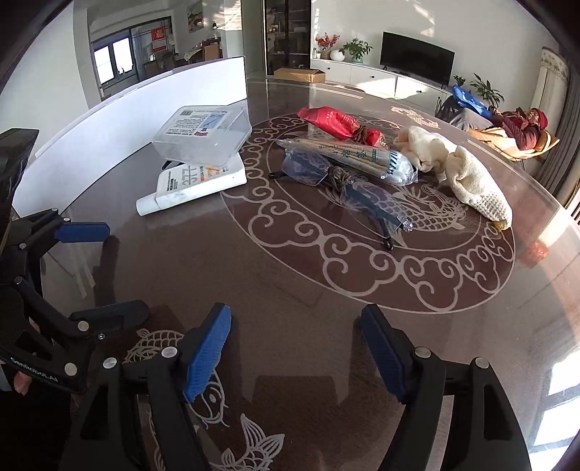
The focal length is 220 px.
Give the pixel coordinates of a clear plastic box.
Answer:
(204, 136)

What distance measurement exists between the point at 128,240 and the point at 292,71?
117.68 inches

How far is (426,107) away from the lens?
179.2 centimetres

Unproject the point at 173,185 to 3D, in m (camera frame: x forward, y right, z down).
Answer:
(0.176, -0.109, -0.058)

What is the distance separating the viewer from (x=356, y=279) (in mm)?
141

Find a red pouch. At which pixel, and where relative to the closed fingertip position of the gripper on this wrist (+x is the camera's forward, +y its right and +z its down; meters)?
(336, 122), offset (0.083, 0.046, -0.174)

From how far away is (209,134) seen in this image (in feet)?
0.533

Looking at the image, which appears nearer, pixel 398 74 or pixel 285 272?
pixel 285 272

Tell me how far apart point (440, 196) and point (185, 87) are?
412 millimetres

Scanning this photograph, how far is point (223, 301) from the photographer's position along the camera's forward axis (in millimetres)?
131

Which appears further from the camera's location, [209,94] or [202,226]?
[209,94]

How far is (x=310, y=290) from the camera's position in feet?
0.448

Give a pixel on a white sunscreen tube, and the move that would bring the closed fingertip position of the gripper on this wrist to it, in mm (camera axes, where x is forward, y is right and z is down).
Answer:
(195,184), offset (45, -85, -92)

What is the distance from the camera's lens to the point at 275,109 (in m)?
0.336

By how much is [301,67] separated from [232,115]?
3258 mm

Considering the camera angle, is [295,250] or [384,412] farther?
[295,250]

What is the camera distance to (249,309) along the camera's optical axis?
5.06 inches

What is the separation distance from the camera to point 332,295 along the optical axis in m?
0.134

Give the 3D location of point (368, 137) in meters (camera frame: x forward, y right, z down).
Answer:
(0.223, 0.086, -0.128)

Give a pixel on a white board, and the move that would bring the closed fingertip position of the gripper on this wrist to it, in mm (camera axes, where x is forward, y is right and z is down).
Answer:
(137, 108), offset (100, -239, -251)

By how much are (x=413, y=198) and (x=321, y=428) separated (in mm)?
204
